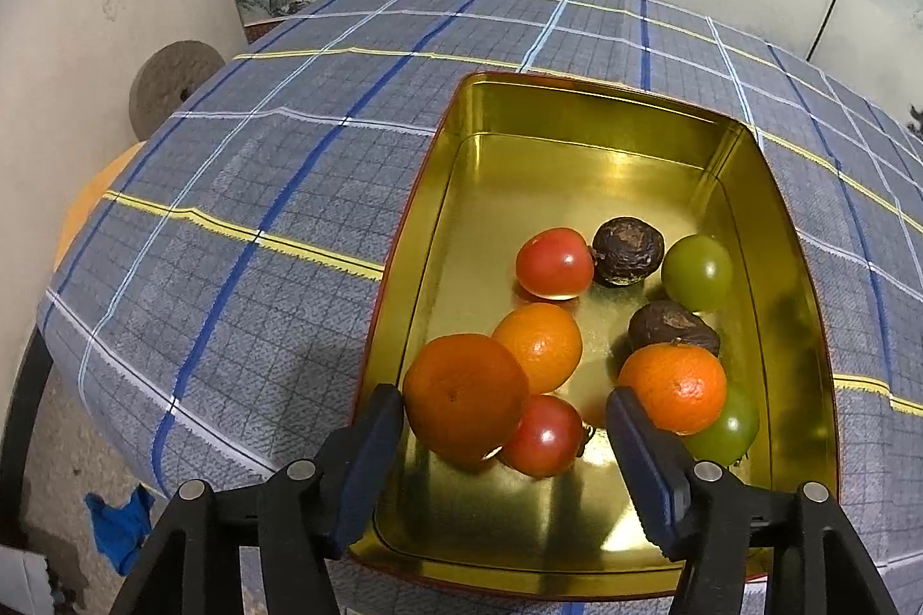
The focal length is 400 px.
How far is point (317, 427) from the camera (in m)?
0.15
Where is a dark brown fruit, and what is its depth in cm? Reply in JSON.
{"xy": [628, 248], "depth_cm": 17.5}
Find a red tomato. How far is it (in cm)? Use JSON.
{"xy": [552, 262], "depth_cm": 16.5}
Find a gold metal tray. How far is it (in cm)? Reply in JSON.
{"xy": [527, 154], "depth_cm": 23.2}
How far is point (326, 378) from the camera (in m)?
0.16
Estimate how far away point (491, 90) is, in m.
0.21
